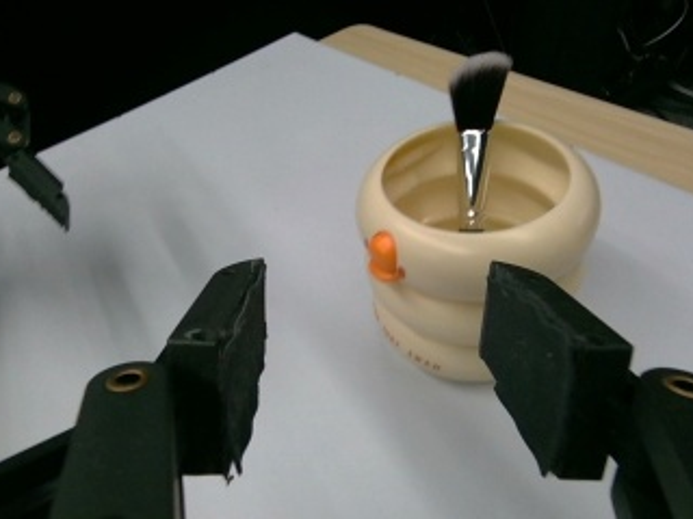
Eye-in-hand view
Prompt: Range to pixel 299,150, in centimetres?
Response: 42.2 centimetres

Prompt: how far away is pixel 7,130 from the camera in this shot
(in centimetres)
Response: 23.0 centimetres

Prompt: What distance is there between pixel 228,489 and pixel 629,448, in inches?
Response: 8.1 inches

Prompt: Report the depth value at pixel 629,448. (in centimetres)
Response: 7.0 centimetres

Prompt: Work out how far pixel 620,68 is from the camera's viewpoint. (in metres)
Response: 1.407 metres

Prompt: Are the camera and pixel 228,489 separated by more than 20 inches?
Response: nope

